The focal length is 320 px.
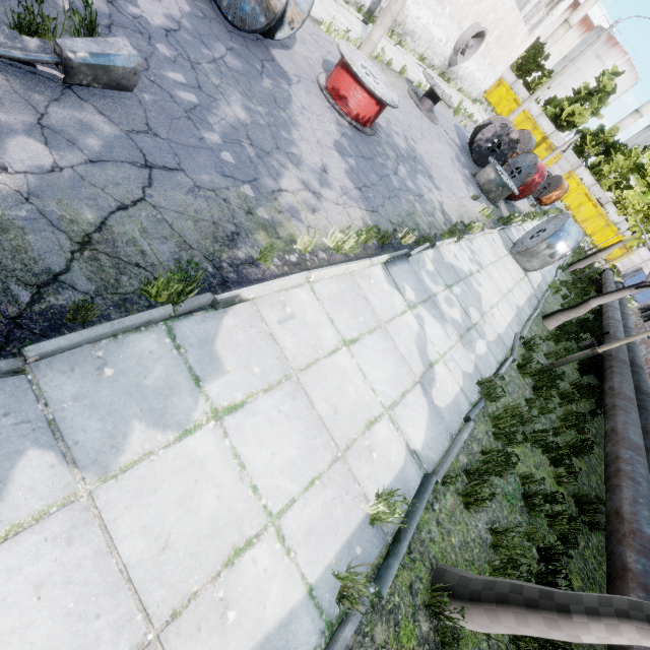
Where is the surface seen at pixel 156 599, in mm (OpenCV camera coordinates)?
(-1085, 1773, 2098)

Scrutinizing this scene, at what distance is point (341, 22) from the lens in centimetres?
1271

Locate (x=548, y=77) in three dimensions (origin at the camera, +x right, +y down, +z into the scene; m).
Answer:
(34.37, -37.95, 49.88)

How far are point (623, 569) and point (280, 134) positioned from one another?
318 inches

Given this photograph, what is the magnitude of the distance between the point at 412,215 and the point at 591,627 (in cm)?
742

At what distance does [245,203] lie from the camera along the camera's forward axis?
4.43m

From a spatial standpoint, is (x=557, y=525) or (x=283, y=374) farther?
(x=557, y=525)

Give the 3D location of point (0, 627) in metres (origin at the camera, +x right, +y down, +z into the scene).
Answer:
(-1.71, 1.59, 1.71)

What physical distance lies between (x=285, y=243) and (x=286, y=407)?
7.68 ft

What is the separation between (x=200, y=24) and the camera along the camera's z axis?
19.5 feet

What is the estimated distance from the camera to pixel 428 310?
6.21 meters

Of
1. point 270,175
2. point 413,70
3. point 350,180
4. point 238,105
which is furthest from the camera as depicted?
point 413,70

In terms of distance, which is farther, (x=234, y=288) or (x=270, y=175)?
(x=270, y=175)

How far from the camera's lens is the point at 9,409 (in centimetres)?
211

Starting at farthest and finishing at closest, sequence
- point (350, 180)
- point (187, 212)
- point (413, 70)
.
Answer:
point (413, 70), point (350, 180), point (187, 212)

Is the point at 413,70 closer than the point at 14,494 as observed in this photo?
No

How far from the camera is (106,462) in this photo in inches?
89.7

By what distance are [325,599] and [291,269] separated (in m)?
3.51

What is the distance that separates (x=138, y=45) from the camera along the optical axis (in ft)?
15.1

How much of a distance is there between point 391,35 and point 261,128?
58.3 feet

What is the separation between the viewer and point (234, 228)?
4086mm

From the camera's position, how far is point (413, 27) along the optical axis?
18.4 metres

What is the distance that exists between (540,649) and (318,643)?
2697 millimetres
